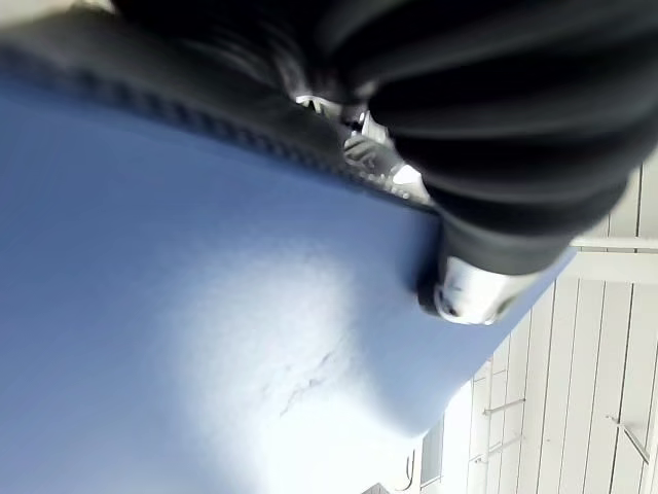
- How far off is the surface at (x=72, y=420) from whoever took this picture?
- 6.5 centimeters
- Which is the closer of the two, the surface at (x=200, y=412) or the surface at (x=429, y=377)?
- the surface at (x=200, y=412)
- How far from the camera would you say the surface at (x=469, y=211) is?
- 6.4 centimeters
